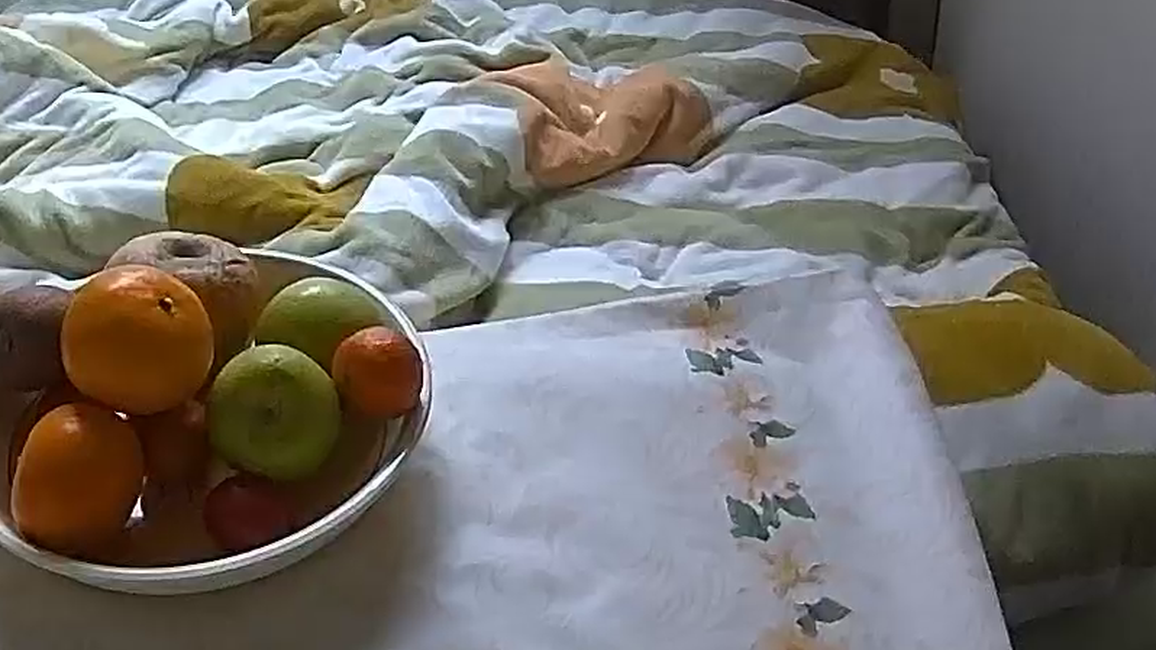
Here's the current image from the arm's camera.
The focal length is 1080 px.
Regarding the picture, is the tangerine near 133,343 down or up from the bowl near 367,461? up
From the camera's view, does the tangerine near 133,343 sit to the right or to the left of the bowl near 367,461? left
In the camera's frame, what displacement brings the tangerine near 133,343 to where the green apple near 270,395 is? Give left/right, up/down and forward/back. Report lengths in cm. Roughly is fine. right by 5, down by 2, forward by 2
